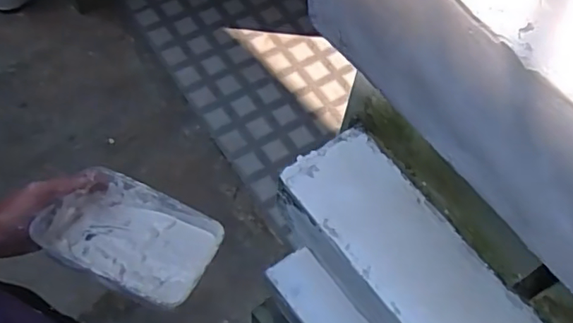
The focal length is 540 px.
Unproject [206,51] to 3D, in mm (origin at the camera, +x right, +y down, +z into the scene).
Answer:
(-278, -381, 1925)

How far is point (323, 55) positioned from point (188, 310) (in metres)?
0.98

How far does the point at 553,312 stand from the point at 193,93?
1.55 metres

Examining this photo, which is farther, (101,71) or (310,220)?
(101,71)

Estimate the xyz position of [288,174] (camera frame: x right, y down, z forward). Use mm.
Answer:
(2, 12, 464)

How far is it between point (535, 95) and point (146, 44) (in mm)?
1841

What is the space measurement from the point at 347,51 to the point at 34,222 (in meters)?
0.41

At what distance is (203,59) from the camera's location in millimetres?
1906

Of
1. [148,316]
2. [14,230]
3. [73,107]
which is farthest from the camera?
[73,107]

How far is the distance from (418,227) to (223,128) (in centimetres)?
137.6

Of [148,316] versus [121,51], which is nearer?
[148,316]

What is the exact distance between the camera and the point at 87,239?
0.59 meters

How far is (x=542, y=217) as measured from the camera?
8.32 inches

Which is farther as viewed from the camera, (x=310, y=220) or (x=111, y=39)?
(x=111, y=39)

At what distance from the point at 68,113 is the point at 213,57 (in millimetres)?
506

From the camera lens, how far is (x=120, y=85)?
71.76 inches

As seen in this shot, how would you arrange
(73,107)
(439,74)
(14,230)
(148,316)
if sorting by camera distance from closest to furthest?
(439,74) → (14,230) → (148,316) → (73,107)

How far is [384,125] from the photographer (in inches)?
17.64

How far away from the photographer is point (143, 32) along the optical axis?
6.273ft

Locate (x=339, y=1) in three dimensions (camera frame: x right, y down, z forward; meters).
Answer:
(0.024, -0.072, 0.246)

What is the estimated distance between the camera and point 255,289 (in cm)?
155.5

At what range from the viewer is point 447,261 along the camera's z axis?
0.44 m

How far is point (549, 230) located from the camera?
21.2 centimetres
